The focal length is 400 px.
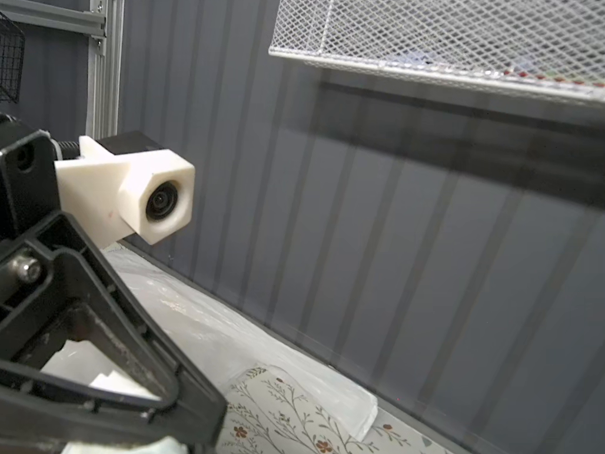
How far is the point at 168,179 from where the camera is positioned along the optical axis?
0.506 ft

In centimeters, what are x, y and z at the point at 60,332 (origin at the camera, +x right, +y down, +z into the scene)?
(-6.9, 2.9, 10.0)

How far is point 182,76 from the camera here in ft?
2.126

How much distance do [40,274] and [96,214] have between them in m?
0.047

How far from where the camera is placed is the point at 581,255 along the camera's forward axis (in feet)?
1.490

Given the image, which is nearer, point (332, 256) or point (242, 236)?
point (332, 256)

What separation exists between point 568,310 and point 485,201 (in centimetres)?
11.9

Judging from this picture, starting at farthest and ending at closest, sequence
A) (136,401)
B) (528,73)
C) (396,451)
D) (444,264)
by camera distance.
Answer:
1. (444,264)
2. (396,451)
3. (528,73)
4. (136,401)

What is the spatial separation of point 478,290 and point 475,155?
0.135 metres

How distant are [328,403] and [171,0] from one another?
0.611 m

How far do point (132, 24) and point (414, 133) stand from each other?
0.527m

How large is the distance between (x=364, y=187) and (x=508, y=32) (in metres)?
0.209

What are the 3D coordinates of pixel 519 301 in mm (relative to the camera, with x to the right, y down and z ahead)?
(209, 73, 481)

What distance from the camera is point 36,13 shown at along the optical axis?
55.3 cm

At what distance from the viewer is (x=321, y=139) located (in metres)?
0.555

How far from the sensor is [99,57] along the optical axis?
26.94 inches

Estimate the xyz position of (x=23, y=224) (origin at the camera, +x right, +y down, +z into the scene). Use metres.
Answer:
(-0.076, -0.001, 0.093)

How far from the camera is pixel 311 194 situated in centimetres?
57.3

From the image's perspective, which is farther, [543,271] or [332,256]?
[332,256]

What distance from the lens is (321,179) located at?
1.847 feet

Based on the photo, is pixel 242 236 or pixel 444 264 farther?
pixel 242 236

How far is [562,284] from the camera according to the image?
0.463 m

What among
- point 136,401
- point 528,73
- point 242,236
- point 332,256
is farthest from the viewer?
point 242,236
